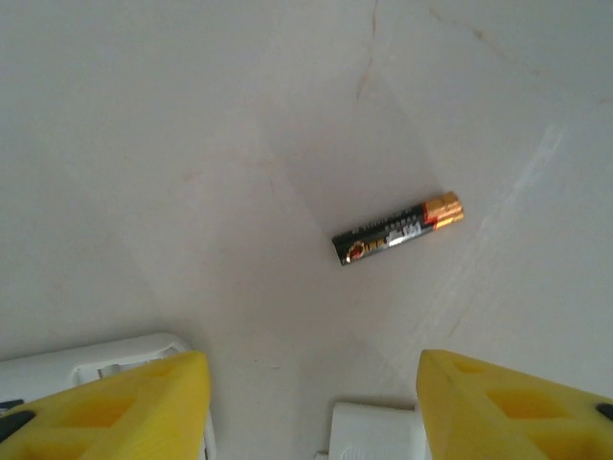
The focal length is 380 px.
- What's the camera's distance to the surface at x=493, y=126?
- 12.5 cm
- Guess how far the surface at x=569, y=222 is from the lens.
- 13.0 cm
- how far away is the surface at x=382, y=40 from the camera in this shot
- 12.2 cm
- At what distance from the camera does the surface at x=477, y=117 appear?
- 12.5 cm
- How far back from the lens is the surface at x=44, y=99?
- 12.4 cm
- What's the spatial distance between the surface at x=569, y=222 and the surface at x=382, y=40?
- 8.9 cm
- The surface at x=551, y=47 is how far from the surface at x=493, y=126?
- 3.1 cm
- does the surface at x=185, y=35 exceed 8 cm in distance from the camera
(Y/N)
- Y
